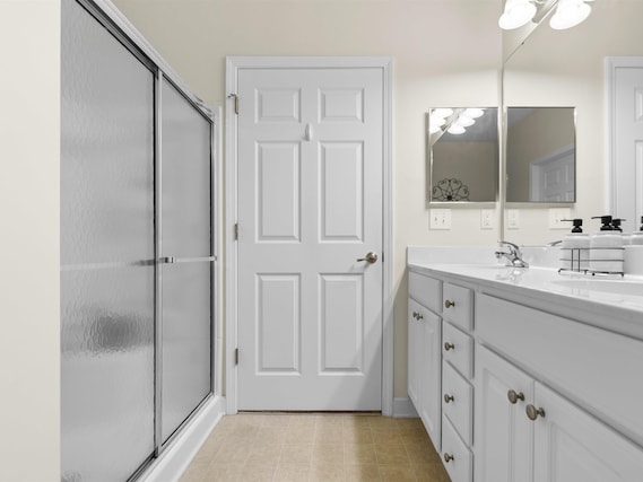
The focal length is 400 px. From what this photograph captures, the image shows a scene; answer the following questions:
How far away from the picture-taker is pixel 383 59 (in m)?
2.21

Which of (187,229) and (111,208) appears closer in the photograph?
(111,208)

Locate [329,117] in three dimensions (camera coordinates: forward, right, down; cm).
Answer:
(223, 5, -68)

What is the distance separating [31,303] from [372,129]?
1900 millimetres

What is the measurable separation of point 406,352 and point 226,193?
1.32 metres

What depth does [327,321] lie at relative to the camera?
223cm

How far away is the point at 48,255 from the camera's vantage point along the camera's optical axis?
2.11ft

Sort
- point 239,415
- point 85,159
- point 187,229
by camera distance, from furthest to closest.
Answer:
point 239,415 > point 187,229 > point 85,159

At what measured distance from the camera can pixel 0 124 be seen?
0.55 meters

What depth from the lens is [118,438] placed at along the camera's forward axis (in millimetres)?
1217

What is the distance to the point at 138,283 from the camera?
4.44 ft

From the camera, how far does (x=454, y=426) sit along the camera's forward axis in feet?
4.34

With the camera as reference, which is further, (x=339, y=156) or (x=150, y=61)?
(x=339, y=156)

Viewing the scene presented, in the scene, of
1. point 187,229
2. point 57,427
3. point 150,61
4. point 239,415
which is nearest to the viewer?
point 57,427

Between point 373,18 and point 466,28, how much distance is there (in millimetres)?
514

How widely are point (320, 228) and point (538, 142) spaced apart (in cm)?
116

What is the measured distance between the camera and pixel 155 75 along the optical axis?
1.49 meters

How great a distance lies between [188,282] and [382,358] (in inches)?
43.5

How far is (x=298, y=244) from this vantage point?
2.24 metres

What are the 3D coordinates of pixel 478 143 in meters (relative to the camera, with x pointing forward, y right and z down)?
(2.21, 0.87, -0.54)

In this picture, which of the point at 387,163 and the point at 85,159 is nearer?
the point at 85,159

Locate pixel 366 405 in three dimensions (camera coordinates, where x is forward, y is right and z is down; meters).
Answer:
(2.21, 0.25, 0.90)

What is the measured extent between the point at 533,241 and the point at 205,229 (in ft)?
5.34
